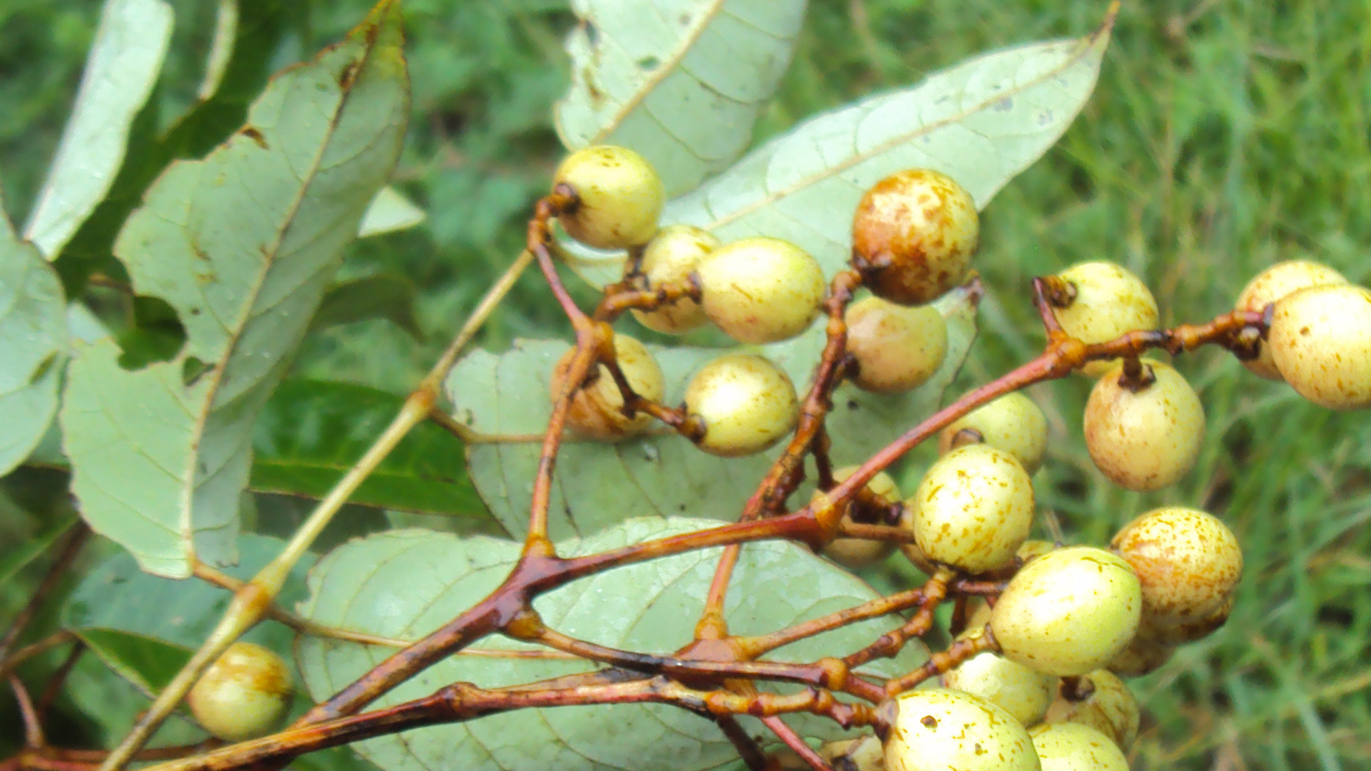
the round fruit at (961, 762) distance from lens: 21.0 centimeters
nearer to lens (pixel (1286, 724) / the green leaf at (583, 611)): the green leaf at (583, 611)
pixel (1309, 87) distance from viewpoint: 49.6 centimeters
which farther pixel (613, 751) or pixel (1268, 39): pixel (1268, 39)
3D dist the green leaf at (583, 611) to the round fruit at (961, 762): 4.2 centimeters
